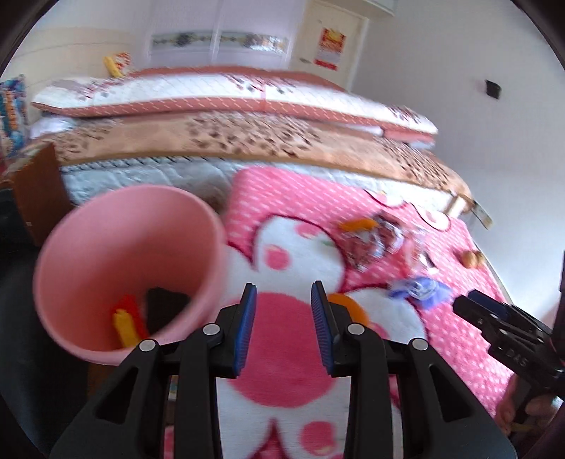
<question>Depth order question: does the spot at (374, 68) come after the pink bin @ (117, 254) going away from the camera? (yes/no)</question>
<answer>yes</answer>
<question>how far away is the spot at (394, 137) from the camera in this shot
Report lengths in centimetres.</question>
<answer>79.2cm</answer>
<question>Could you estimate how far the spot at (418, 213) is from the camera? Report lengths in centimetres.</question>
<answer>37.8cm</answer>
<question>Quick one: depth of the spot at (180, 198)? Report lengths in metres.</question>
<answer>0.240m</answer>
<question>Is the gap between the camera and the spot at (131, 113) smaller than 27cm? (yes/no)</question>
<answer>no</answer>
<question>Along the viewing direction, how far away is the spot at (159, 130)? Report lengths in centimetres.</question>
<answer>44.8cm</answer>
